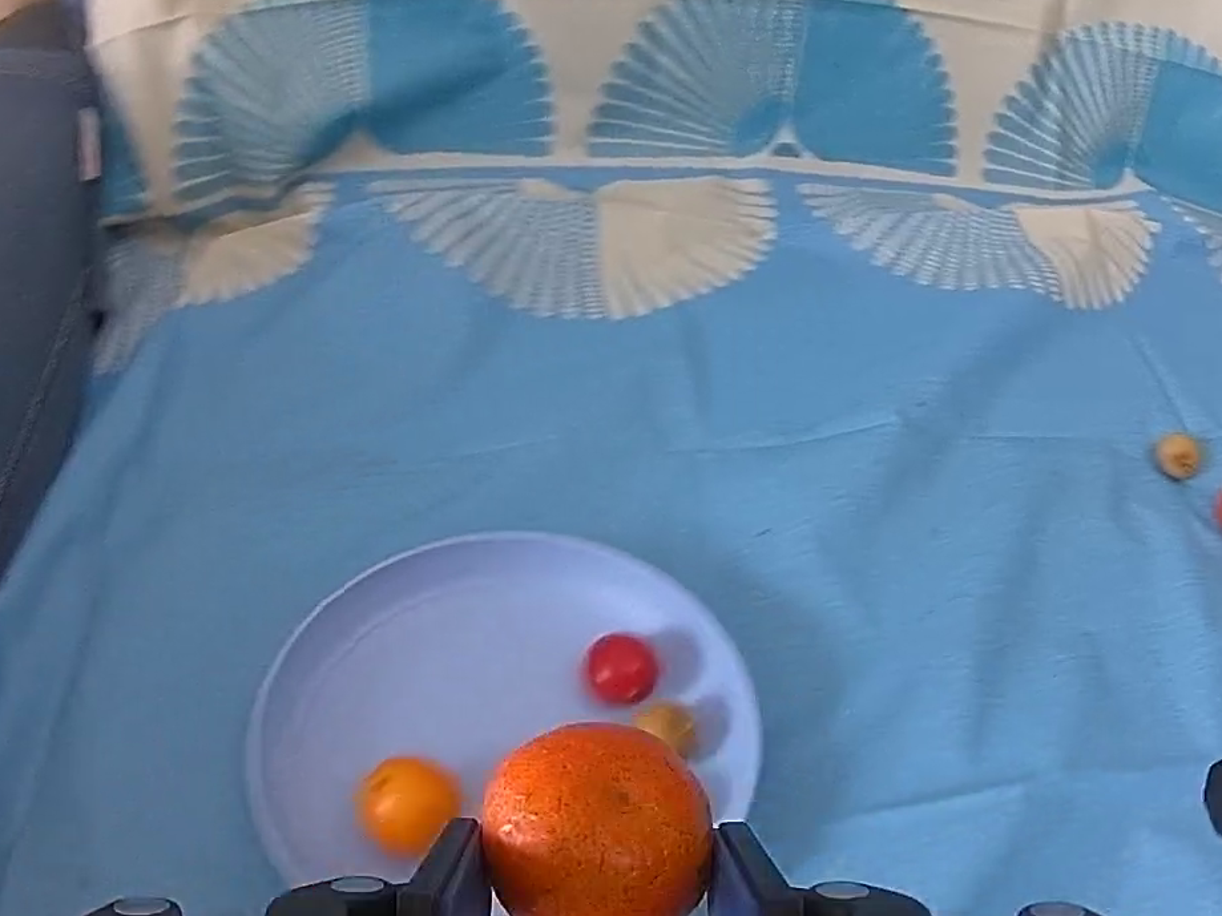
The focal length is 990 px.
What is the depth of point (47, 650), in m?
0.401
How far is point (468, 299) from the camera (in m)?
0.541
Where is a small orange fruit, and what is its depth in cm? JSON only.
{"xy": [407, 802], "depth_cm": 33.3}
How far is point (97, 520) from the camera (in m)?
0.446
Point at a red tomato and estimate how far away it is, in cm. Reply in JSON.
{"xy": [622, 665], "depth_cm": 38.2}
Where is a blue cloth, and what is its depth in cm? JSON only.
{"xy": [899, 543], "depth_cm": 45.2}
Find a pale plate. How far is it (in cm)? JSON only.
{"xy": [314, 689], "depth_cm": 38.4}
